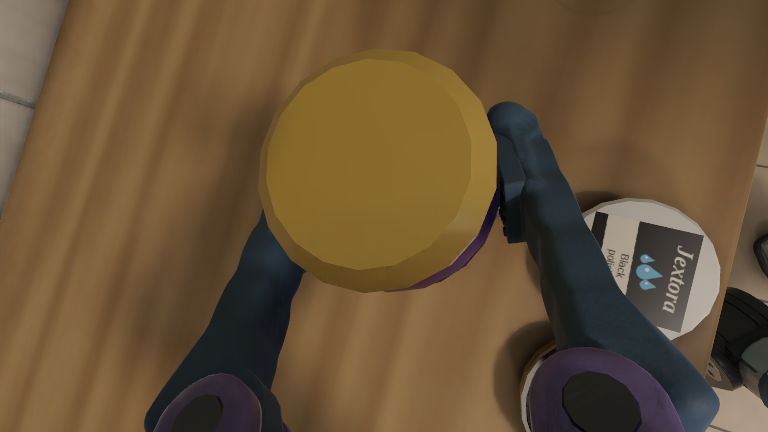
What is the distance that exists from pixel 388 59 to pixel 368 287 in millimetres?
47

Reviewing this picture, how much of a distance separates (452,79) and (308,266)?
49 millimetres

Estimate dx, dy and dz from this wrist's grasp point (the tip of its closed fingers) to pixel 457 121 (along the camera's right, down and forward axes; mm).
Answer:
(6, 1, -63)

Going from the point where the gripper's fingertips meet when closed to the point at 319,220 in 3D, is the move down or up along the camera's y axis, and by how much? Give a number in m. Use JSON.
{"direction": "down", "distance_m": 0.020}

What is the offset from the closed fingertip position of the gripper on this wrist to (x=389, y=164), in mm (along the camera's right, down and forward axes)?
(-7, 9, -60)

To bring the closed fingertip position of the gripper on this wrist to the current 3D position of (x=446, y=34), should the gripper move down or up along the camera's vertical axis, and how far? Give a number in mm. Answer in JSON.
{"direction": "up", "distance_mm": 98}

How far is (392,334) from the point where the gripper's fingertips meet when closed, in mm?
133

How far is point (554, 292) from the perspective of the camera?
7.2cm

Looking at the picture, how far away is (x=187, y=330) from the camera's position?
0.868 feet

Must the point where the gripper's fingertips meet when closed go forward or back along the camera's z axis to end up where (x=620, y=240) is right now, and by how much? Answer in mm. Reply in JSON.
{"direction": "forward", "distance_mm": 51}

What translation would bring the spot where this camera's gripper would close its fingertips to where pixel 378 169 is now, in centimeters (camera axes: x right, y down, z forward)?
(-0.9, 1.0, -6.0)

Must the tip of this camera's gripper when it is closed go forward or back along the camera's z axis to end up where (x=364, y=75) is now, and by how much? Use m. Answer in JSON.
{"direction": "back", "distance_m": 0.057}

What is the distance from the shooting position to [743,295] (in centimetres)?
58.4

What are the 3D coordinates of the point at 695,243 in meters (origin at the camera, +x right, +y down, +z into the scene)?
(0.148, 0.013, 0.177)

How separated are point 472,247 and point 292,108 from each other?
0.054 metres

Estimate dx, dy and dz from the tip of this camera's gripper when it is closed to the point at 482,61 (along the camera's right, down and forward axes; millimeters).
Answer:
(54, -78, 99)

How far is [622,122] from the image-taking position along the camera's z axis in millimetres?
211

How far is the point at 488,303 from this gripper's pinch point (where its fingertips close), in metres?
0.122

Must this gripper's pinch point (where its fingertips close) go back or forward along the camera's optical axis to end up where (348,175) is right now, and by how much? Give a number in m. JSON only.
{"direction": "back", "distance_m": 0.059}

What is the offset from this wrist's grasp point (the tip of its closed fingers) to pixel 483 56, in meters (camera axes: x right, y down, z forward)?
(0.055, -0.081, 0.099)
